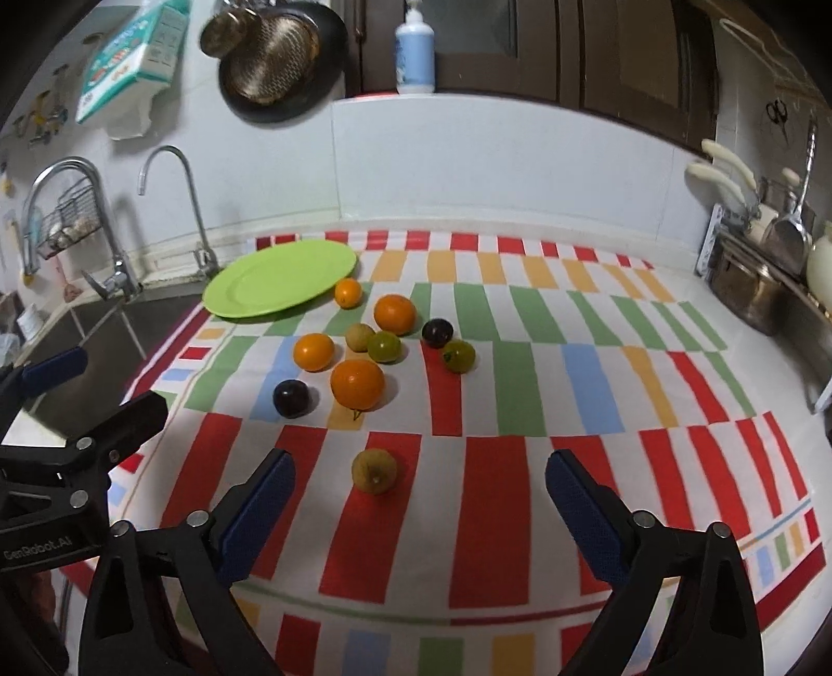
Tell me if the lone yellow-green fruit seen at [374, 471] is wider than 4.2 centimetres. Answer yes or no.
no

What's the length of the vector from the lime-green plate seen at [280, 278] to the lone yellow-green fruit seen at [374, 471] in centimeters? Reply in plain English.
Roughly 33 centimetres.

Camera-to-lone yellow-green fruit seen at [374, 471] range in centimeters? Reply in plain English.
It's 18 centimetres away.

